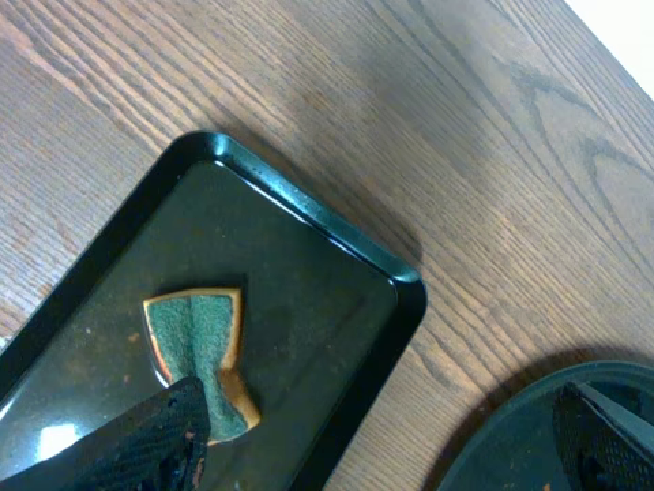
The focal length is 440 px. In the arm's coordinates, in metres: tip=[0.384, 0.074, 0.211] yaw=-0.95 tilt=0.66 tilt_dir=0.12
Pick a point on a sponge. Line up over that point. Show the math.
Sponge: at (192, 315)
Where the gripper would land: (266, 328)
Error right in the image ≈ -0.045 m
Error up in the image ≈ 0.010 m
Image right, in the arm's axes = (cos(yaw), sin(yaw)) = (cos(-0.95), sin(-0.95)) = (0.582, -0.813)
Image up, in the arm's axes = (-sin(yaw), cos(yaw)) = (0.813, 0.582)
Move = error right × image right + error up × image up = -0.045 × (0.582, -0.813) + 0.010 × (0.813, 0.582) = (-0.018, 0.042) m
New position = tip + move = (0.384, 0.074) + (-0.018, 0.042) = (0.366, 0.116) m
Distance to move = √((-0.018)² + 0.042²) = 0.046 m
Lined up before the move (within 0.02 m)? 0.046 ≥ 0.02, so no
